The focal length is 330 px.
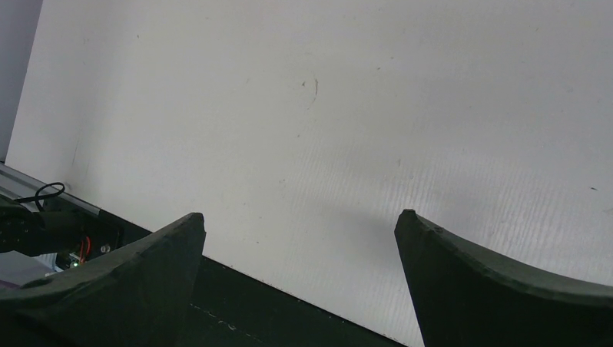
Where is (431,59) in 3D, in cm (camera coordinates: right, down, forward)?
(12.4, -11.3, 32.9)

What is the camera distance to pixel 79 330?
6.5 cm

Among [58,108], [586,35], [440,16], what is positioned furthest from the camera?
[58,108]

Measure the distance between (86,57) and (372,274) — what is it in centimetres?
57.6

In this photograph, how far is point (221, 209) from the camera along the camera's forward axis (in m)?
0.41

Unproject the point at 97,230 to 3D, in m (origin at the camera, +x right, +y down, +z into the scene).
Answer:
(-0.322, 0.088, 0.501)

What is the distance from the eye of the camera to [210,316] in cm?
40.7

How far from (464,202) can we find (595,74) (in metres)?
0.15

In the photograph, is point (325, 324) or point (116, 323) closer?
point (116, 323)

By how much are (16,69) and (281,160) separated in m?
0.63

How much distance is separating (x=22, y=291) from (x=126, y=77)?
0.53 metres

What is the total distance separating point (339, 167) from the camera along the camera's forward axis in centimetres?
35.7

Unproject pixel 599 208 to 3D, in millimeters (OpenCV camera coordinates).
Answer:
(236, 28, 266)

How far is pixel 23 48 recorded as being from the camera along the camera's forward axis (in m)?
0.65

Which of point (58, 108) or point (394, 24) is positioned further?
point (58, 108)

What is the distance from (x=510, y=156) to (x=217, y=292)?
1.156 feet

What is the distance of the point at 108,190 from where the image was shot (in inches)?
19.81

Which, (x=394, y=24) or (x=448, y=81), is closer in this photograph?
(x=448, y=81)

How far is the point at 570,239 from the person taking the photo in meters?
0.27

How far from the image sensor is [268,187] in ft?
1.28

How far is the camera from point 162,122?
0.47 metres

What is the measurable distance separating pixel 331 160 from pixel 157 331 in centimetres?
27.9

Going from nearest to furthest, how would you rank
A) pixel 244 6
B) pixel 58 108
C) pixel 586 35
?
pixel 586 35, pixel 244 6, pixel 58 108
